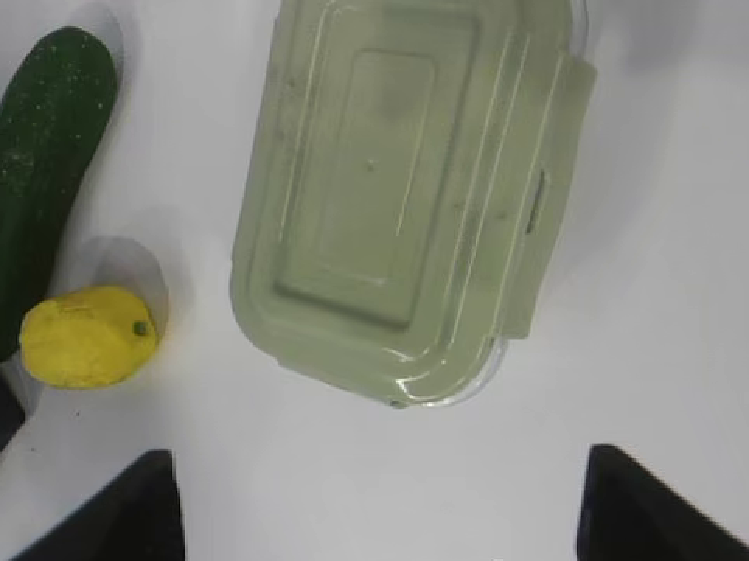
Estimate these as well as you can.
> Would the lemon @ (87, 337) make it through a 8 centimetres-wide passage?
yes
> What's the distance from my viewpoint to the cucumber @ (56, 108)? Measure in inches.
Estimated at 13.5 inches.
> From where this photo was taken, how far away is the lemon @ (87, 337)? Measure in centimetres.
I'd say 32.7 centimetres.
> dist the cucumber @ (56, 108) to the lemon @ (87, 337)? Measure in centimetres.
roughly 10.6 centimetres
